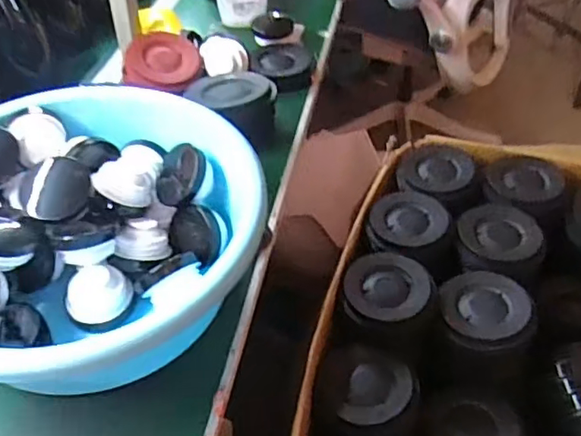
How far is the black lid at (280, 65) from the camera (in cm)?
95.5
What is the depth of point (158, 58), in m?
0.888
